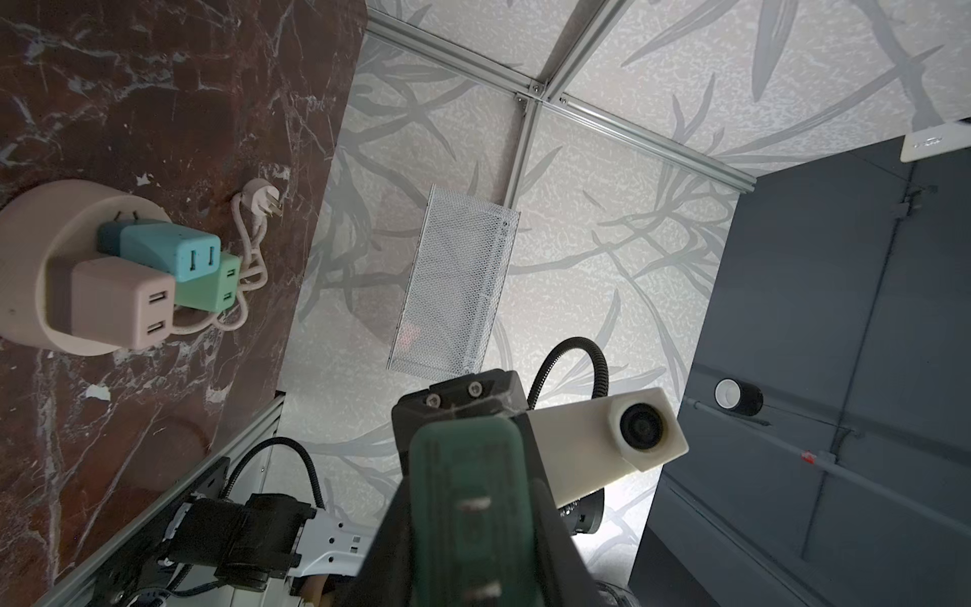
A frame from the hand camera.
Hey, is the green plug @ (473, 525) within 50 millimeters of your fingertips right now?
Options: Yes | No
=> Yes
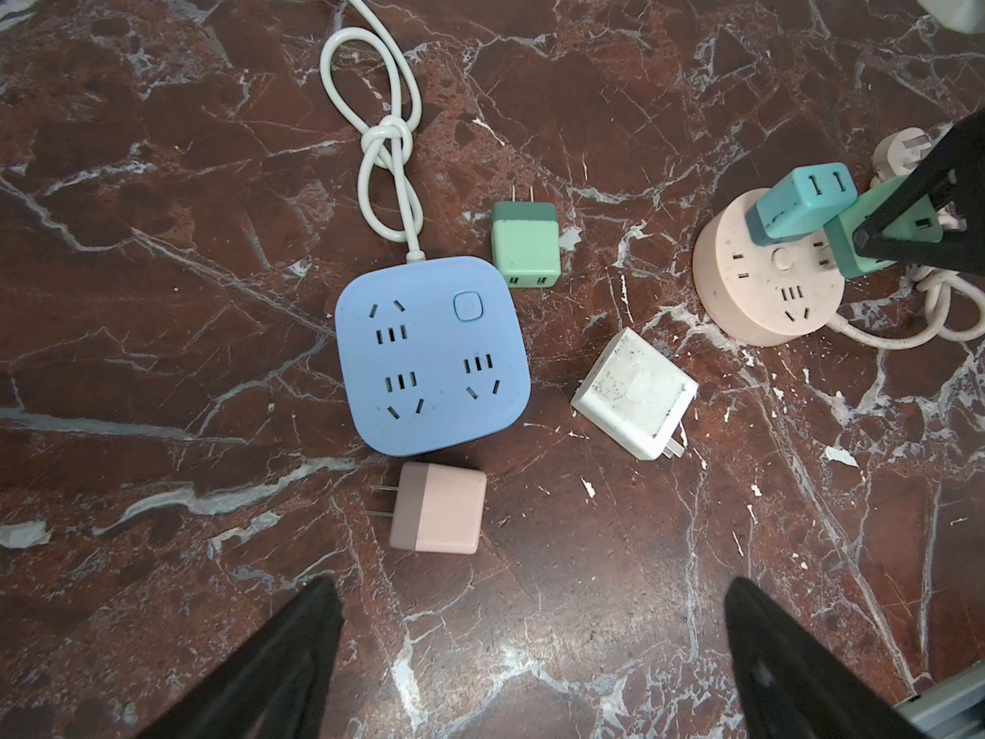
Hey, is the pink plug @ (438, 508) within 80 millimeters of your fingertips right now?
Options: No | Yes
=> No
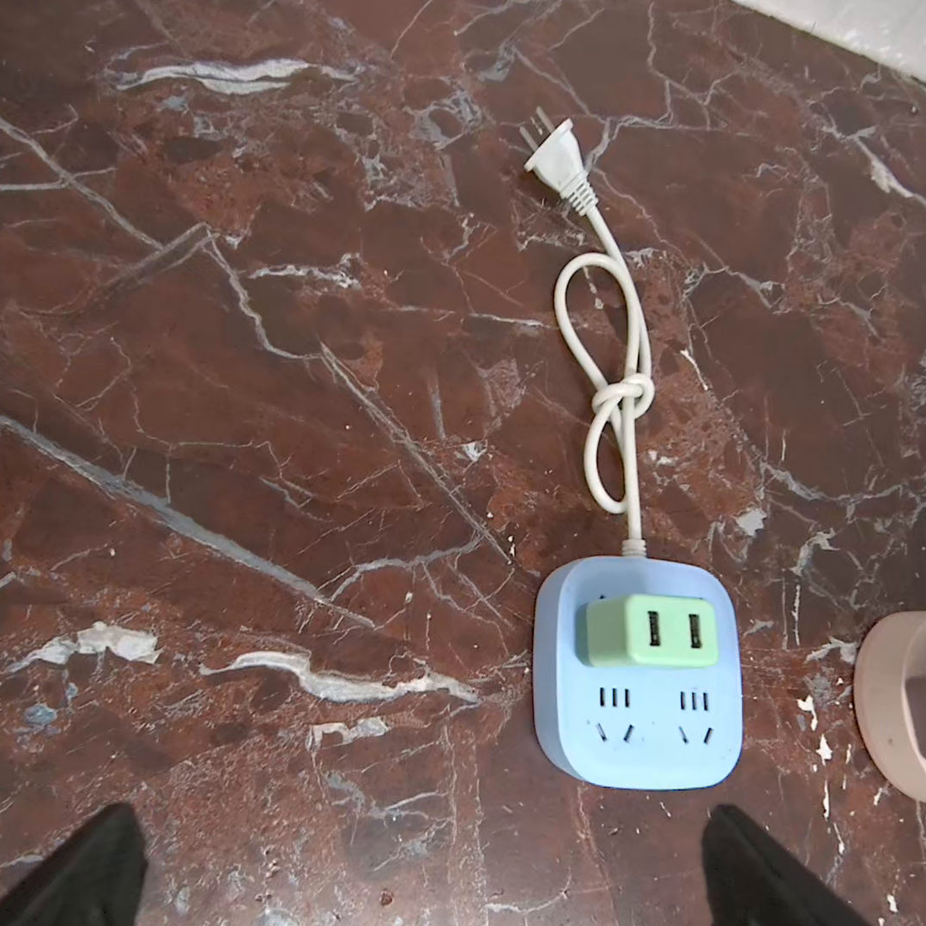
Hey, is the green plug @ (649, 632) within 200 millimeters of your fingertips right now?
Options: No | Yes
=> Yes
